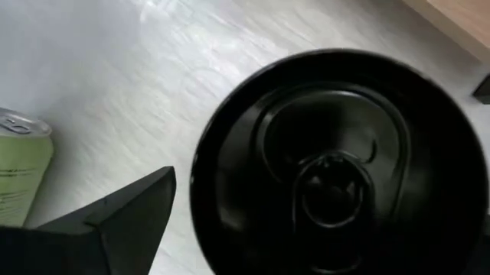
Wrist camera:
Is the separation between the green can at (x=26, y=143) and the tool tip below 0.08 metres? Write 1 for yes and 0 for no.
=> 0
